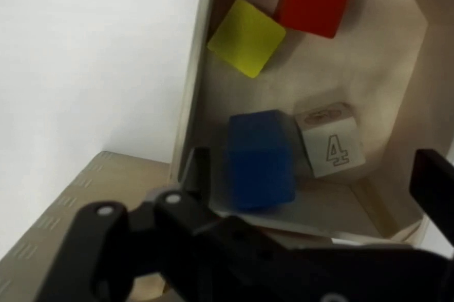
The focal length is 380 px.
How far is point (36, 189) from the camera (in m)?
0.248
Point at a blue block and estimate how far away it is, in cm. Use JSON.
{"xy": [262, 163], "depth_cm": 18.2}
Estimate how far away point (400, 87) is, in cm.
23.0
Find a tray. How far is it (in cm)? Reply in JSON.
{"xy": [440, 81], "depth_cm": 19.6}
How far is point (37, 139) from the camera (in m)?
0.237
